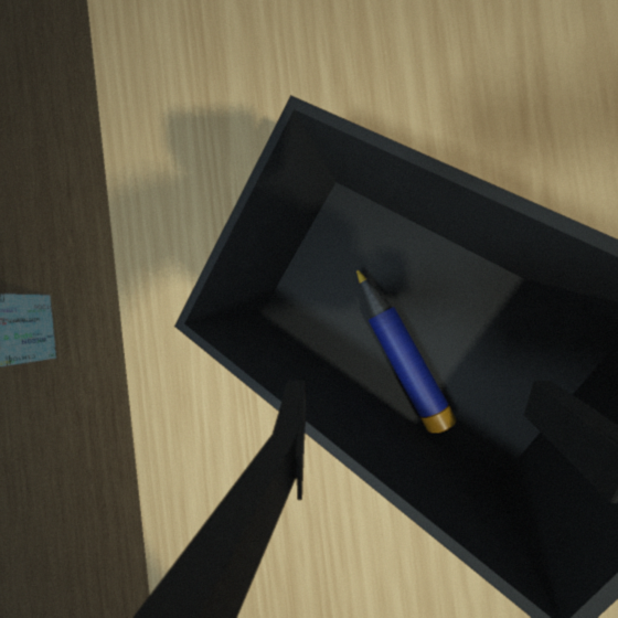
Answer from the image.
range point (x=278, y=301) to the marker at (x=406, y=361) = 3.9 inches
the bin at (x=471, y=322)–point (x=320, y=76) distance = 7.9 inches
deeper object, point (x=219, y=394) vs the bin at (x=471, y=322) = Point (x=219, y=394)
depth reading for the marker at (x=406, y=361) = 6.8 inches
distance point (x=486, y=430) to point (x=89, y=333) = 71.5 inches
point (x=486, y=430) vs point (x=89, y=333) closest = Point (x=486, y=430)
